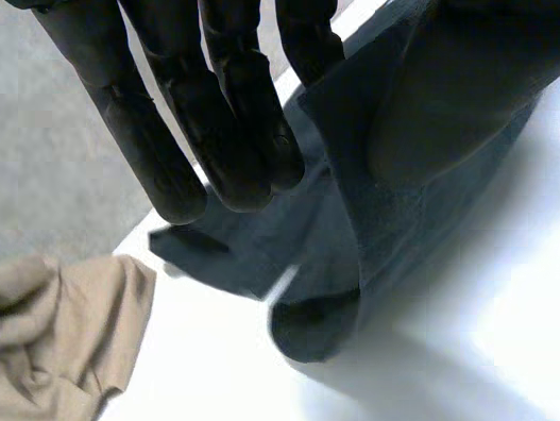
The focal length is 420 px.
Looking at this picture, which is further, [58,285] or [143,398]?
[58,285]

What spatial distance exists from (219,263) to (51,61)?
1.522 feet

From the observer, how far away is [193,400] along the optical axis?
33.4 cm

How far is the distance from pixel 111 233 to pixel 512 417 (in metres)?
0.676

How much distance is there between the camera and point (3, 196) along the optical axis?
654 millimetres

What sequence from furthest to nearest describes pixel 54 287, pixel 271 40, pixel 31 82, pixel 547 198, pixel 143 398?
pixel 271 40, pixel 31 82, pixel 54 287, pixel 143 398, pixel 547 198

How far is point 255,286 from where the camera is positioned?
385 mm

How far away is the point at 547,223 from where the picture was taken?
28.4cm

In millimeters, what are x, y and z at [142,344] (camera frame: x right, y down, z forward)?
(-141, 138, 429)

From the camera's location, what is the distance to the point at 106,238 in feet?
2.421

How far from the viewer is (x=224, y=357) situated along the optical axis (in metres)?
0.344

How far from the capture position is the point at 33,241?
68.3cm

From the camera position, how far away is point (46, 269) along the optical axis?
47.0 cm

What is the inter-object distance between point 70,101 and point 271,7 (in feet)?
1.365

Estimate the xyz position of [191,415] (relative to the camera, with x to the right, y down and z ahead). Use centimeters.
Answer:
(-6.9, 16.1, 32.5)

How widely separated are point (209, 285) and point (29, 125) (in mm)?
443

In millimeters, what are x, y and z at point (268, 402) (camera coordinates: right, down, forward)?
(-8, 136, 293)

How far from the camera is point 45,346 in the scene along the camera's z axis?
1.366 ft

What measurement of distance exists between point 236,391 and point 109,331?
186mm

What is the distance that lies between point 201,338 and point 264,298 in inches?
2.78

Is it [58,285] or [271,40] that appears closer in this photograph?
[58,285]

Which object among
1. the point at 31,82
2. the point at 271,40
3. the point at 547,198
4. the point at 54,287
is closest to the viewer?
the point at 547,198

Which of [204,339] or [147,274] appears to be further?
[147,274]
